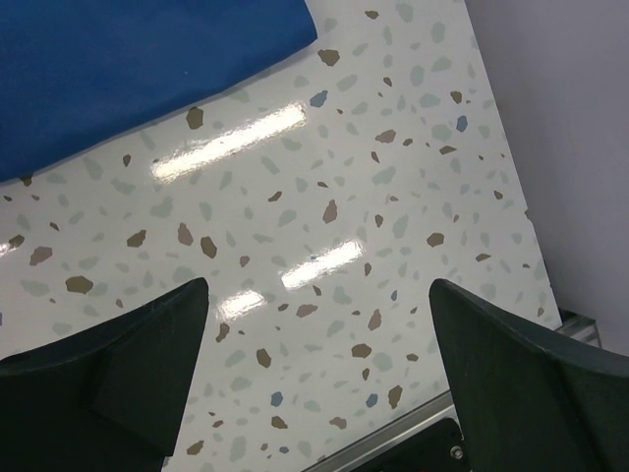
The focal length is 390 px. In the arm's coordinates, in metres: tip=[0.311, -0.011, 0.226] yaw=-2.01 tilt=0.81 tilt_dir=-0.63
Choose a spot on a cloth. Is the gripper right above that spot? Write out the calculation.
Cloth: at (92, 69)
Spot straight below the gripper: (275, 241)
Gap right in the image ≈ -0.142 m
Gap up in the image ≈ 0.137 m
Image right, in the arm's axes = (cos(yaw), sin(yaw)) = (cos(-2.01), sin(-2.01)) = (-0.425, -0.905)
Image up, in the arm's axes = (-sin(yaw), cos(yaw)) = (0.905, -0.425)
Move = gap right × image right + gap up × image up = -0.142 × (-0.425, -0.905) + 0.137 × (0.905, -0.425) = (0.184, 0.070) m
Target = tip + move = (0.311, -0.011) + (0.184, 0.070) = (0.495, 0.059) m
Length of the move = √(0.184² + 0.070²) = 0.197 m
Lined up (within 0.02 m)? 0.197 ≥ 0.02, so no
